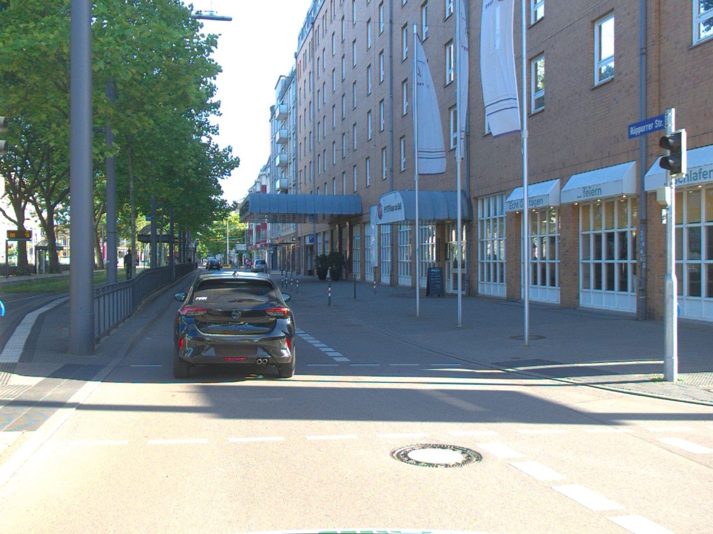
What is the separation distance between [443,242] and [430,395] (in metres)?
24.1

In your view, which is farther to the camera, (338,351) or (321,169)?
(321,169)

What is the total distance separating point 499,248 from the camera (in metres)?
26.7

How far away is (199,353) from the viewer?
9.11 m

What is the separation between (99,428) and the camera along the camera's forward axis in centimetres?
668

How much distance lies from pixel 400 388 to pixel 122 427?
3.80 meters

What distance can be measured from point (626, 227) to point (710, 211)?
290 cm

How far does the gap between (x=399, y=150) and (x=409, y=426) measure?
32.8 metres

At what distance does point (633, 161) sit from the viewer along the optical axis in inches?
718

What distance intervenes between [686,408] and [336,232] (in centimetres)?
5059

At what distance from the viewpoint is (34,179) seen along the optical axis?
194 ft

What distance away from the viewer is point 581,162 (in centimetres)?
2071

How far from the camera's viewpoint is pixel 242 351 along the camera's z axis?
9200 millimetres

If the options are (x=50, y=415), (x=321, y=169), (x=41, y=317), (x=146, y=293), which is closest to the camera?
(x=50, y=415)

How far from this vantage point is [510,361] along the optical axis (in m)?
11.9

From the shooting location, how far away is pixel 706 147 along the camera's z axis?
15724mm

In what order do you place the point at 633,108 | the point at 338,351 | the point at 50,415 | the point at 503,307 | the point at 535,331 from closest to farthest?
the point at 50,415 → the point at 338,351 → the point at 535,331 → the point at 633,108 → the point at 503,307

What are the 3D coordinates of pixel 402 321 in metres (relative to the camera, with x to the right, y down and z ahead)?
(1.20, 1.38, 19.10)

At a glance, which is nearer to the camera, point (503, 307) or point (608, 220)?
point (608, 220)

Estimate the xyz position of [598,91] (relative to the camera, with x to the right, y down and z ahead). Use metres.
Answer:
(6.61, -4.57, 19.81)

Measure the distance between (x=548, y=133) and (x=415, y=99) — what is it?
4.71 m

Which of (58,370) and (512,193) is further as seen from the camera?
(512,193)

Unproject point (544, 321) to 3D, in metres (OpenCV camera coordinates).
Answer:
(4.51, 1.25, 17.40)
